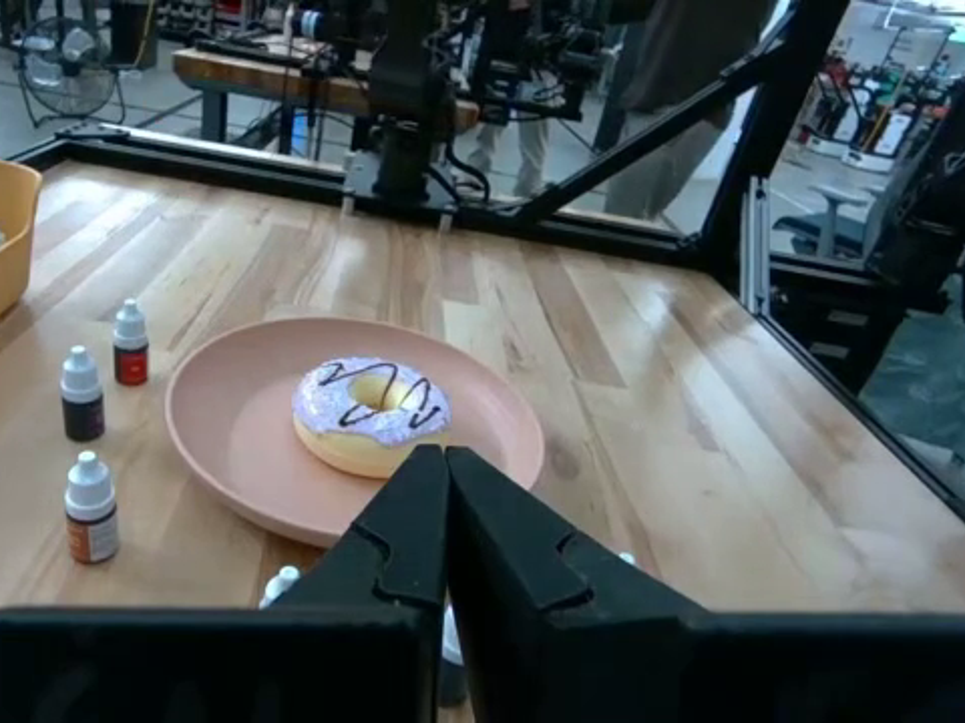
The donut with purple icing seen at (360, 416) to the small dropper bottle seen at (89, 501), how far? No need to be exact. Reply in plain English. Straight-line distance, the donut with purple icing seen at (360, 416) to the small dropper bottle seen at (89, 501): 5 in.
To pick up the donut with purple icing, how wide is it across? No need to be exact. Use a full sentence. Width-wise, the donut with purple icing comes in at 3 in.
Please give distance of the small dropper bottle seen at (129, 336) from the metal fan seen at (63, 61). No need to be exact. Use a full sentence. Taking depth into account, the small dropper bottle seen at (129, 336) and the metal fan seen at (63, 61) are 132 in apart.
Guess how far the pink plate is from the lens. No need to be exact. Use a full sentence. Relative to the camera, the pink plate sits at a depth of 14 in.
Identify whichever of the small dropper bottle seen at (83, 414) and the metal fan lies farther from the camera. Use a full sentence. Looking at the small dropper bottle seen at (83, 414) and the metal fan, the one further back is the metal fan.
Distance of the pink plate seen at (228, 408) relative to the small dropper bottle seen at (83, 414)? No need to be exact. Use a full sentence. The estimated distance from the pink plate seen at (228, 408) to the small dropper bottle seen at (83, 414) is 3 in.
